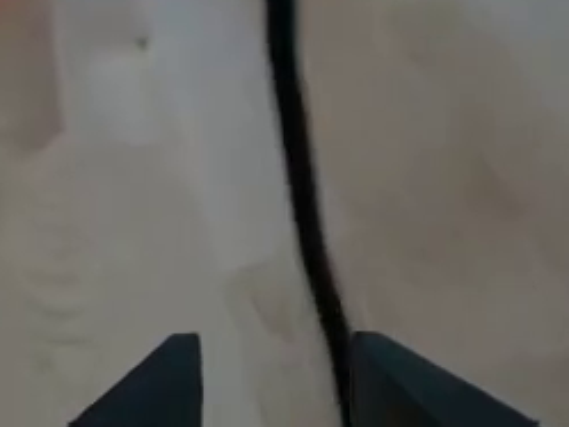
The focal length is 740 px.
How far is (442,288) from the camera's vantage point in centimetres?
20.4

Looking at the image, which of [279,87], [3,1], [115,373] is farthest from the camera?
[3,1]

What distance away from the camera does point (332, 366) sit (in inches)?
7.67

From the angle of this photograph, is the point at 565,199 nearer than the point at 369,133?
Yes

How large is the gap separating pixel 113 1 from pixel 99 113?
79 millimetres

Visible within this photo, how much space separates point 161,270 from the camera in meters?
0.227

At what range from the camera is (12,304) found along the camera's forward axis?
0.754 ft

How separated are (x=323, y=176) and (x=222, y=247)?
0.130 ft

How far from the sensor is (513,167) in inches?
8.90

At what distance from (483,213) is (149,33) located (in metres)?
0.166

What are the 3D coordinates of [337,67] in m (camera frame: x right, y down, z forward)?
(0.018, -0.053, 0.272)

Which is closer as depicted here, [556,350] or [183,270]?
[556,350]

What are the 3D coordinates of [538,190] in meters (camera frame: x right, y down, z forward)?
(0.071, -0.006, 0.219)

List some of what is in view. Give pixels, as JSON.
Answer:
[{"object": "single strand", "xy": [298, 163]}]

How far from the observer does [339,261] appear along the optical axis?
21.7 centimetres

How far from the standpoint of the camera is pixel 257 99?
0.887 ft

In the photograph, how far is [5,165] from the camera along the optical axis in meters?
0.276

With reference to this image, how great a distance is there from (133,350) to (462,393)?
0.142 m
